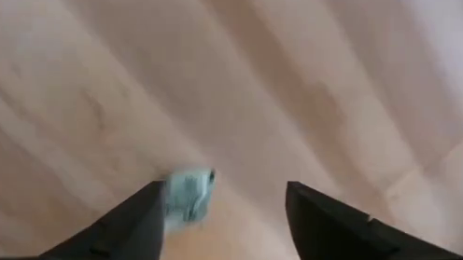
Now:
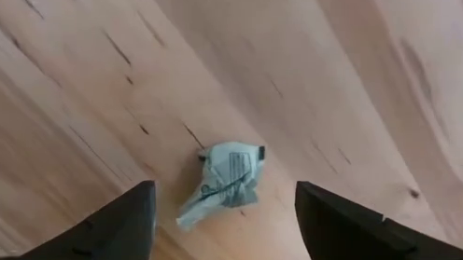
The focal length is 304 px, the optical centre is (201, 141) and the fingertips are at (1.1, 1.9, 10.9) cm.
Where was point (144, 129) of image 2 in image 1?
[114, 161]
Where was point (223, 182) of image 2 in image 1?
[181, 201]
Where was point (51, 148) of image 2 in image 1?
[38, 182]
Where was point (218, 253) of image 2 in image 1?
out of view
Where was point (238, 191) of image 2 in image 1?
[193, 209]
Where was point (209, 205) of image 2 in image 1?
[170, 221]
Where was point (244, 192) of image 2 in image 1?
[197, 210]
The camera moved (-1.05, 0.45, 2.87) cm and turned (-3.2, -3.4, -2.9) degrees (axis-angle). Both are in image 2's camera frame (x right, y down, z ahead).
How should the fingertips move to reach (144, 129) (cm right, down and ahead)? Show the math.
In image 1: (114, 161)
Lens distortion: small
Corrected for the turn = (114, 161) rotated by (3.2, 3.4, 2.9) degrees = (133, 140)
Disparity in x = 133 − 144 = -11 px
Pixels from centre = 133 − 201 = -68 px
Depth = (focal length × move right − pixels from centre × move ahead) / disparity = (304 × (-1.05) − (-68) × 2.87) / (-11) = (-319.2 − (-195.16)) / (-11) = -124.04 / (-11) = 11.3 cm
Right of the camera = (x − centre x) × depth / focal length = (144 − 201) × 11.3 / 304 = -2.1 cm
Down from the camera = (y − centre y) × depth / focal length = (129 − 141) × 11.3 / 304 = -0.4 cm
From the fingertips = (right, down, depth) − fingertips = (-2.1, -0.4, 11.3) − (1.1, 1.9, 10.9) = (-3.2, -2.3, 0.4) cm
Between the fingers? no
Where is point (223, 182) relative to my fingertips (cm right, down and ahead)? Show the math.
In image 1: (181, 201)
Lens distortion: small
Corrected for the turn = (181, 201) rotated by (3.2, 3.4, 2.9) degrees = (197, 183)
Disparity in x = 197 − 223 = -26 px
Pixels from centre = 197 − 201 = -4 px
Depth = (focal length × move right − pixels from centre × move ahead) / disparity = (304 × (-1.05) − (-4) × 2.87) / (-26) = (-319.2 − (-11.48)) / (-26) = -307.72 / (-26) = 11.8 cm
Right of the camera = (x − centre x) × depth / focal length = (223 − 201) × 11.8 / 304 = 0.9 cm
Down from the camera = (y − centre y) × depth / focal length = (182 − 141) × 11.8 / 304 = 1.6 cm
From the fingertips = (right, down, depth) − fingertips = (0.9, 1.6, 11.8) − (1.1, 1.9, 10.9) = (-0.2, -0.3, 0.9) cm
Between the fingers? maybe
